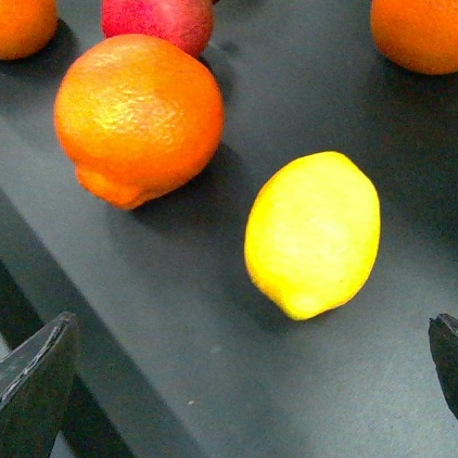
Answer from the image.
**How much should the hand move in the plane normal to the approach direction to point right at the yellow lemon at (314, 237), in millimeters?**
36mm right and 29mm down

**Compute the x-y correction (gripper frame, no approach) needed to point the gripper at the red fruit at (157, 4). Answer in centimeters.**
4.7cm left and 5.7cm up

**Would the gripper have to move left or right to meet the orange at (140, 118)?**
left

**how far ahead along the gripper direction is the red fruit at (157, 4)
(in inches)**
approximately 9.8in

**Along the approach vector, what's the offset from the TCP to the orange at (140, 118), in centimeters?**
approximately 14.0cm

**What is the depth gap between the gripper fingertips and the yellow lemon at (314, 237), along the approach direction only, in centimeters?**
approximately 9.0cm

